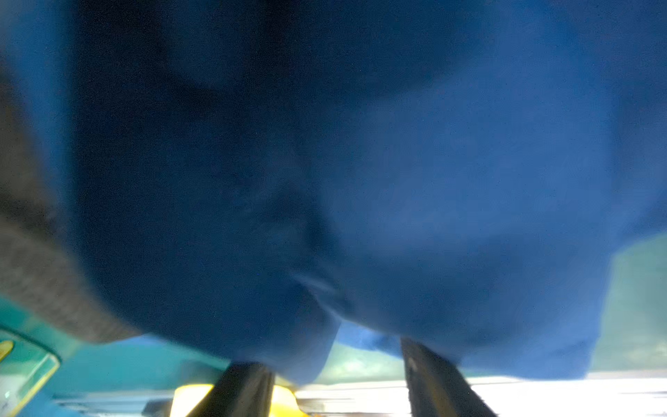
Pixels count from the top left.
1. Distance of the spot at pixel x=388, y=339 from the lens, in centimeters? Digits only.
10.3
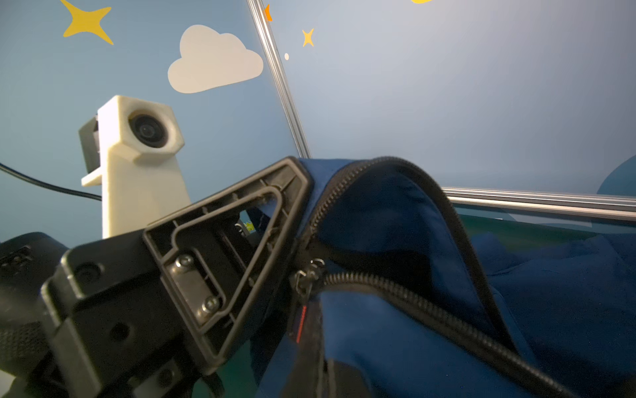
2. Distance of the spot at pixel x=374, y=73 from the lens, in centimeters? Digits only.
60.4
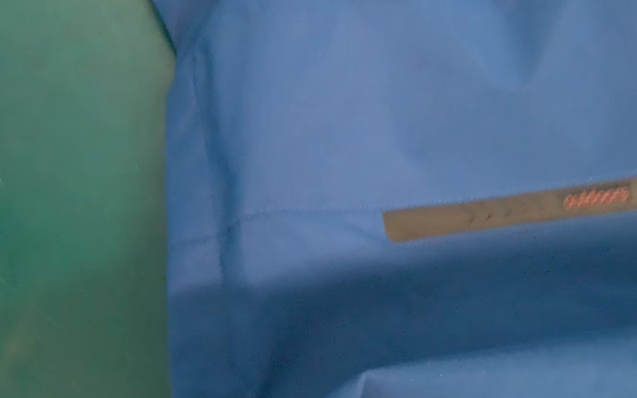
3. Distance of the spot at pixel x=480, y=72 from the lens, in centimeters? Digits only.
19.2
